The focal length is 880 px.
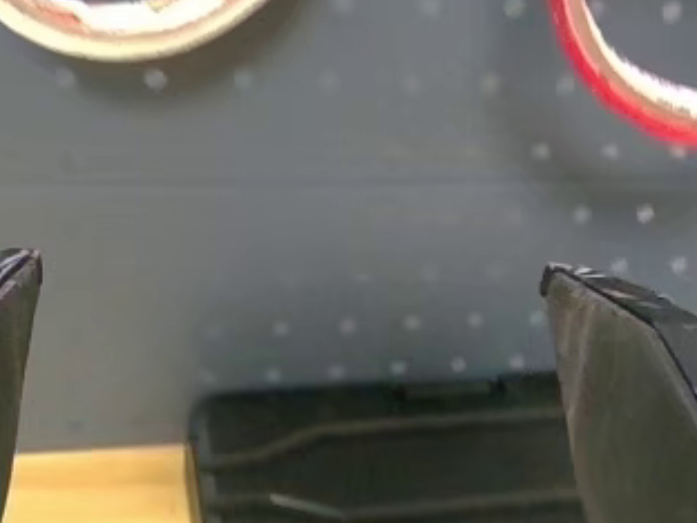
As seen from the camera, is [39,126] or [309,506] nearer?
[39,126]

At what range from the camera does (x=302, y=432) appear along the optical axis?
31.5 cm

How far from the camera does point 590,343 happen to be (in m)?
0.119

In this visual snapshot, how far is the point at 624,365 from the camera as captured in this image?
0.110 metres

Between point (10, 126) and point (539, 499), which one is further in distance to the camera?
point (539, 499)

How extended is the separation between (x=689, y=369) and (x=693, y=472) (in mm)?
12

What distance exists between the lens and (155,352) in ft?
0.993

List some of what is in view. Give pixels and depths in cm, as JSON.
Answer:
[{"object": "black box", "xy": [389, 474], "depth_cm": 30.9}]

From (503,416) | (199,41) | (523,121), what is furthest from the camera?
(503,416)

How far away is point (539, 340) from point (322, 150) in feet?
0.434

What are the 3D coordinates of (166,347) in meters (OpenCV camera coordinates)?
(-0.064, 0.030, 0.302)

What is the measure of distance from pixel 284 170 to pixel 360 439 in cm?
10.7

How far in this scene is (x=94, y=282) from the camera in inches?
10.88

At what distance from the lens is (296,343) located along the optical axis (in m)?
0.317

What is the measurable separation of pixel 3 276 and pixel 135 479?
0.238 metres

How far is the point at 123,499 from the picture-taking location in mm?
317

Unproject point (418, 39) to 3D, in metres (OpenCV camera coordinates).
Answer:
(0.019, -0.063, 0.250)

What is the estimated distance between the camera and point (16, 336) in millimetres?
104
